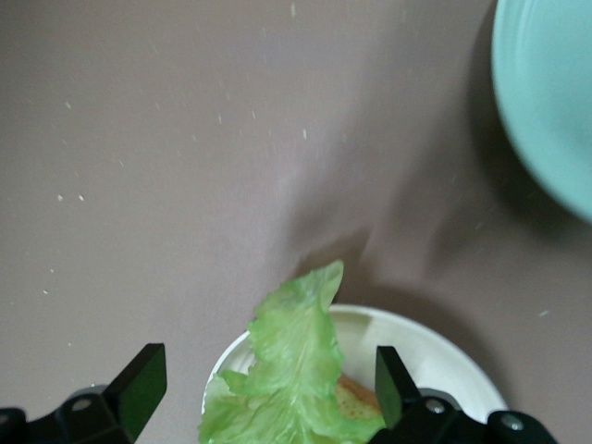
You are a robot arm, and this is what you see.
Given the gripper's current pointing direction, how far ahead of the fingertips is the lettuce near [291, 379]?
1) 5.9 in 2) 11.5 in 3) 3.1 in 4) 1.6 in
4
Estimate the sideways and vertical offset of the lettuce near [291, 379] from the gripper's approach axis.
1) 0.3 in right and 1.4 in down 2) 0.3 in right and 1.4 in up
1
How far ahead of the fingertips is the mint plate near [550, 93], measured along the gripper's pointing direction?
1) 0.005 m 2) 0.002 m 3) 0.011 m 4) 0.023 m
4
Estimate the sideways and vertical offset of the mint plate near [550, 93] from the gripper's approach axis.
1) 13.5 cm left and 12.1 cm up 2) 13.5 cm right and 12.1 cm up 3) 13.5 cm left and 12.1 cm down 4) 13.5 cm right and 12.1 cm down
2
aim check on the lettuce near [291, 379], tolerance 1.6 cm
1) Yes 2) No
2
